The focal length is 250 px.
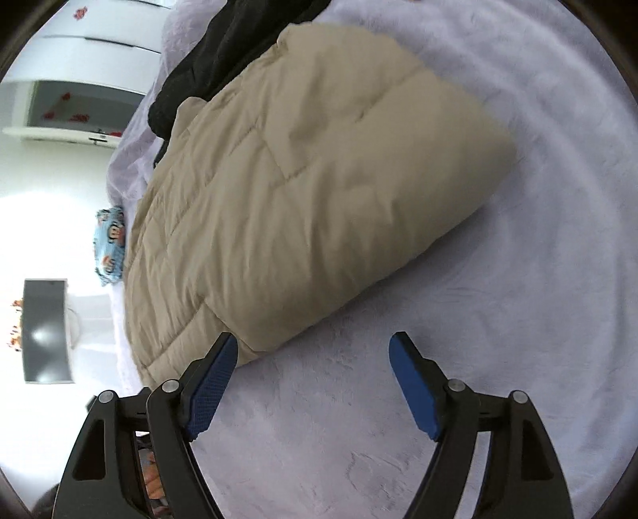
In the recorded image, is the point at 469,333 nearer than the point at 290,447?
Yes

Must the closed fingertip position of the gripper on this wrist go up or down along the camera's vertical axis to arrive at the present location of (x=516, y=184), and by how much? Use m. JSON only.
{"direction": "up", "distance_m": 0.075}

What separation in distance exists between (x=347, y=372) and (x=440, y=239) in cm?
8.5

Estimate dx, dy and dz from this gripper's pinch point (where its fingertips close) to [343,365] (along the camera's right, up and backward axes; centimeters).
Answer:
(1.5, -1.7, -0.1)

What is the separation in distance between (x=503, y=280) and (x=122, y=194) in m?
0.97

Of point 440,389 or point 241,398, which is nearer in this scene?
point 440,389

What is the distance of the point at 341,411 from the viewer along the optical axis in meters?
0.12

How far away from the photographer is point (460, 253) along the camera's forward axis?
95mm

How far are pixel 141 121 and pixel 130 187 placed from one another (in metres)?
0.24

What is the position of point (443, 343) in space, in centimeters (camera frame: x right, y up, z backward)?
(5.8, -3.3, -9.6)

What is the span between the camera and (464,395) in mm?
58

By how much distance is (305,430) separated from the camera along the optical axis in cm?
13.8

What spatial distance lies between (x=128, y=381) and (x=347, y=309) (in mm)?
864

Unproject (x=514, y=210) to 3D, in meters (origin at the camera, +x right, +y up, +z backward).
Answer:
(0.088, 0.026, -0.078)

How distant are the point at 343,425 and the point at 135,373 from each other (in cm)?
69.8

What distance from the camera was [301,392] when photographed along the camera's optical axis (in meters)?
0.15

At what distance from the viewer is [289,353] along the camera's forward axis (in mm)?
157

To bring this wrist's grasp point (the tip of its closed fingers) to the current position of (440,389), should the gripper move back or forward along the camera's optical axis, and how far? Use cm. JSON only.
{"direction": "back", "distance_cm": 6.6}

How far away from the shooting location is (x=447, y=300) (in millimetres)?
97

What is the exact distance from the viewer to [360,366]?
0.12 metres

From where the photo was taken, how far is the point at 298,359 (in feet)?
0.50

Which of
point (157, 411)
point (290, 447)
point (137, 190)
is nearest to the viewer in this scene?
point (157, 411)

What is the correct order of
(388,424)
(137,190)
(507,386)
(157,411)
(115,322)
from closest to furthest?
(157,411) < (507,386) < (388,424) < (137,190) < (115,322)

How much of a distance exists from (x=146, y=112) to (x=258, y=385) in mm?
921

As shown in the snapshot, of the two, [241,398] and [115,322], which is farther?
[115,322]

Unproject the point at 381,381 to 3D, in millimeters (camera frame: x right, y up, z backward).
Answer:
(34, -57, -114)

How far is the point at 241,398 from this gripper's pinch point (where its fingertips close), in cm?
10.9
